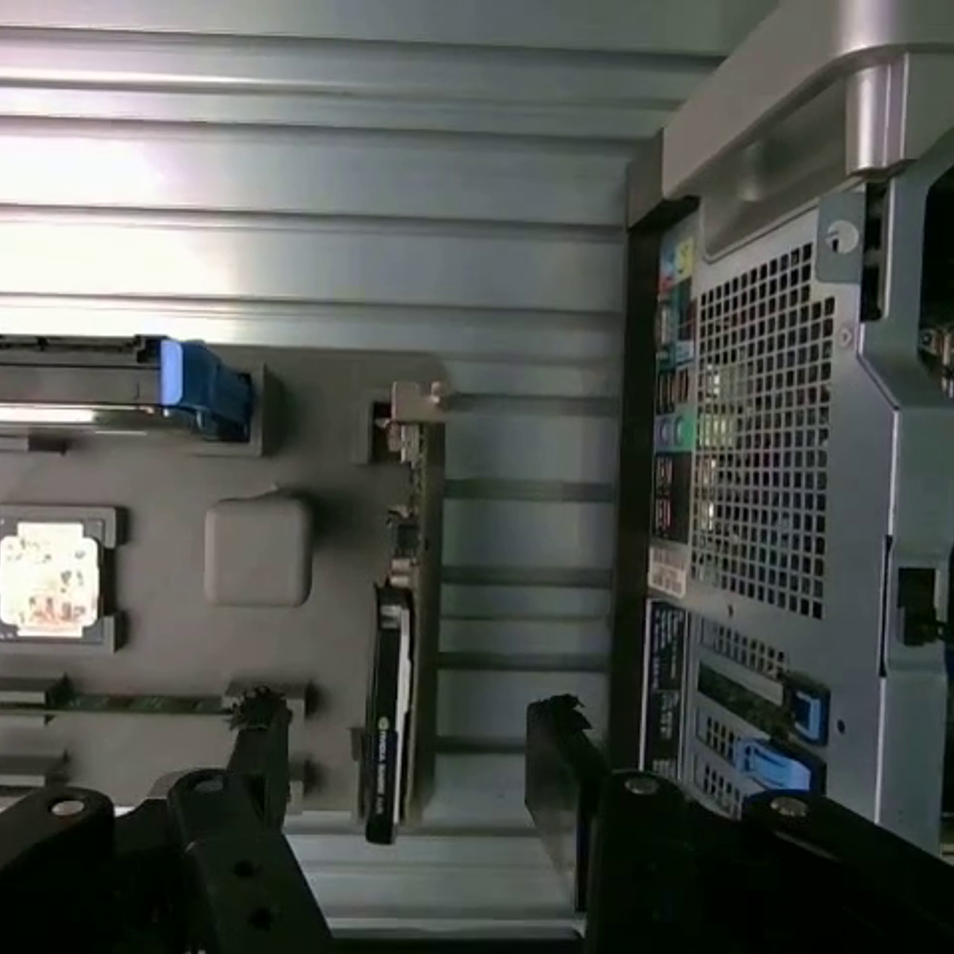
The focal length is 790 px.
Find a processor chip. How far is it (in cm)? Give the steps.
Location: (50, 561)
Edges: (47, 636), (51, 523)
Span in the image = sqrt((51 - 47)^2 + (636 - 523)^2) = 113 px
True span: about 5.0 cm
Distance = focal length * true span / span in the image = 790 * 5.0 / 113 = 35.0 cm
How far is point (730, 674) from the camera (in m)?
0.311
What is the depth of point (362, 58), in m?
0.353
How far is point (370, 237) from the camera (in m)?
0.357
